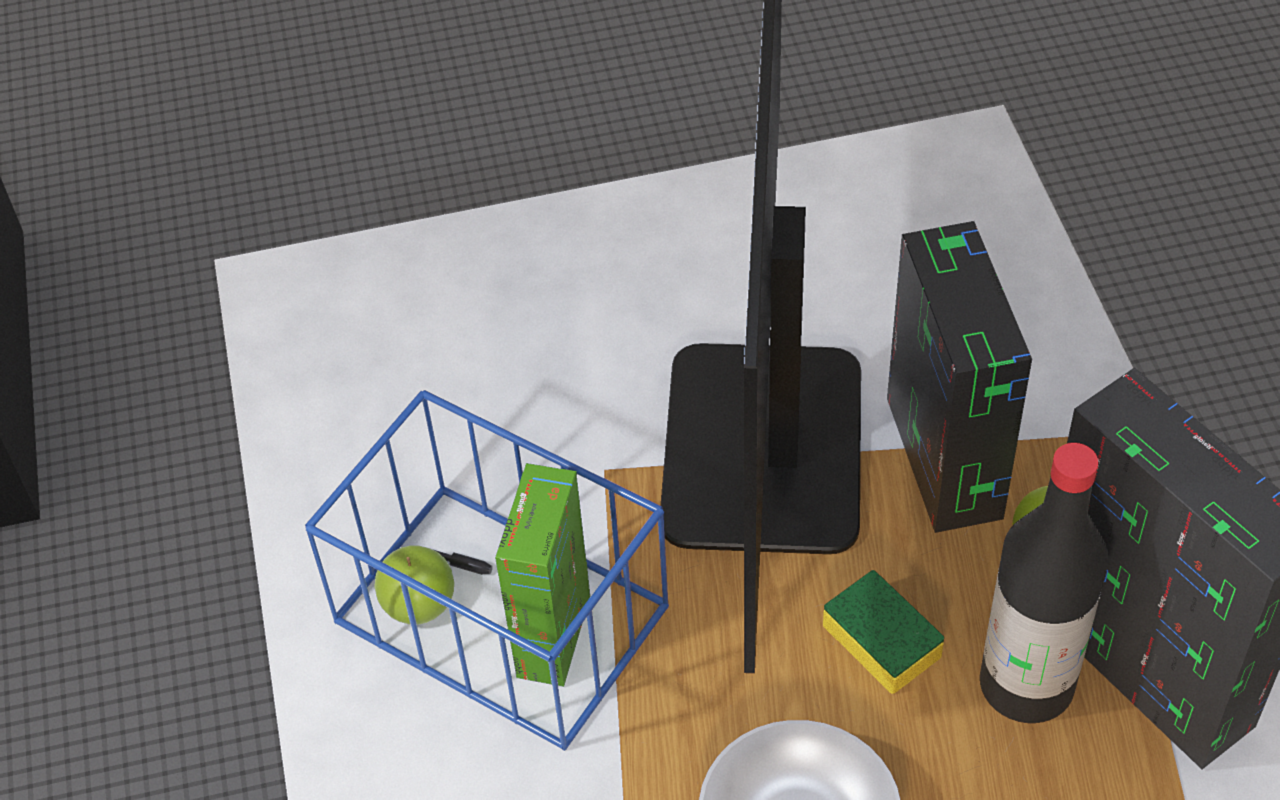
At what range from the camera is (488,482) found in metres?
1.767

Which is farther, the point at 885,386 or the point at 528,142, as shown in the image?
the point at 528,142

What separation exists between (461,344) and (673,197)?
265mm

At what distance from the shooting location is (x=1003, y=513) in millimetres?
1711

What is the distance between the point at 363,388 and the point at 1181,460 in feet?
2.485

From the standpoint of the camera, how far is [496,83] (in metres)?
3.042

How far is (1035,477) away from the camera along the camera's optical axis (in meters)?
1.745

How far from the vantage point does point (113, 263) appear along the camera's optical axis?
2851 millimetres

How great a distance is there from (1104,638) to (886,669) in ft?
0.564

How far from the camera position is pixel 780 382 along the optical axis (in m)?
1.657

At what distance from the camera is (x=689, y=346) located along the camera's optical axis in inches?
72.31

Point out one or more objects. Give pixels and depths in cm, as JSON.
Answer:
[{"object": "box", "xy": [1181, 568], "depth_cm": 144.3}, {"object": "plug", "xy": [467, 563], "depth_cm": 170.1}]

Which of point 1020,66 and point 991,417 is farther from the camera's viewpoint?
point 1020,66

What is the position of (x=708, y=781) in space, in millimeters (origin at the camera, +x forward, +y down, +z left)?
(1544, 291, -52)

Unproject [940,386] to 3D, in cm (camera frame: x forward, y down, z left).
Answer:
(159.8, -1.1, -23.7)

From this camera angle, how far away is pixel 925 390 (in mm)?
1650

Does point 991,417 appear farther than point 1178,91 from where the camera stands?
No

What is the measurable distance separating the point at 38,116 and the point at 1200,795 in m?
2.122
